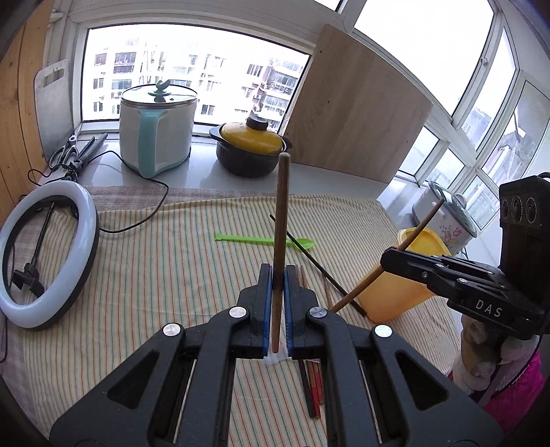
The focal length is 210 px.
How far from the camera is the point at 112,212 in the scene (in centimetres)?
26.6

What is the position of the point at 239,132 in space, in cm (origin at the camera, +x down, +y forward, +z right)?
(-17.9, 41.9, -7.7)

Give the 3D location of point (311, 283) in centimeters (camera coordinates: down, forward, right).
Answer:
(10.8, 32.7, 5.8)

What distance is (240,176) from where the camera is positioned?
46.8 centimetres

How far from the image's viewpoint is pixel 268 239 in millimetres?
357

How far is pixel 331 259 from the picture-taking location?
379 mm

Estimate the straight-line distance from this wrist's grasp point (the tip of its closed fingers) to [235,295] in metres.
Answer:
0.166

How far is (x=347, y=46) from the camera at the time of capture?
1.266 ft

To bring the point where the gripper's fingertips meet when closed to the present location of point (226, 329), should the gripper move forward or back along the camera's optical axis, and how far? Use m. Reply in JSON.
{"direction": "back", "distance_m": 0.062}

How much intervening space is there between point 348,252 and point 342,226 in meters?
0.076

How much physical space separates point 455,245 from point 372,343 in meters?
0.718

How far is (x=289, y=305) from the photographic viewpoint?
8.5 cm

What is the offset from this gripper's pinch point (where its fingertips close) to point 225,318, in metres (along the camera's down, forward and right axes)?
(0.005, -0.056, -0.019)

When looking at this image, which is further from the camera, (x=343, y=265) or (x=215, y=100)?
(x=215, y=100)

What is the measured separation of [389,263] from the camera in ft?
0.477

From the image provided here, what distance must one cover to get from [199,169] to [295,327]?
0.430 m

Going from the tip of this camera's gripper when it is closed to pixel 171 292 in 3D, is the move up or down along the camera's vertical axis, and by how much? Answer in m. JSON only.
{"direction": "down", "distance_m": 0.063}

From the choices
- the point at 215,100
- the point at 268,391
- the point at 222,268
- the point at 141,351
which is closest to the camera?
the point at 141,351

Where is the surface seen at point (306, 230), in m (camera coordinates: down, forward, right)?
(0.026, 0.413, 0.060)

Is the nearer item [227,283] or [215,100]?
[227,283]

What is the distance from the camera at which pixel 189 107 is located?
1.115 ft

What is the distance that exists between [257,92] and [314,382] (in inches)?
25.78

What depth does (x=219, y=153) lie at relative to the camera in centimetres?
45.0

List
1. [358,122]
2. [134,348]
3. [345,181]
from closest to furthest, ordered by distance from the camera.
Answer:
[134,348] → [358,122] → [345,181]

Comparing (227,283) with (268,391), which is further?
(227,283)

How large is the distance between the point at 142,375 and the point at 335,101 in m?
0.621

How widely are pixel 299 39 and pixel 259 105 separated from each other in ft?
0.765
